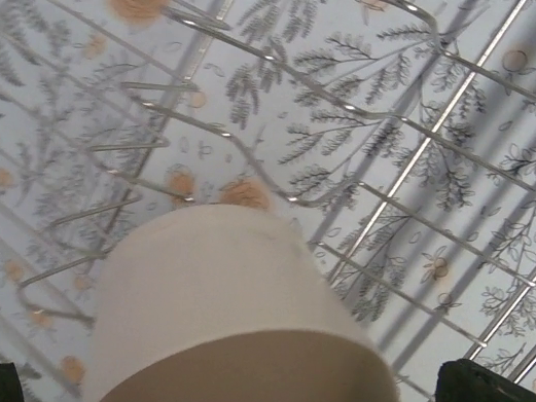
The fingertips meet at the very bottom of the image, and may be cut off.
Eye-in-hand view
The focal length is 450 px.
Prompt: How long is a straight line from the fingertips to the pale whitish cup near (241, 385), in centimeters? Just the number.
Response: 0.7

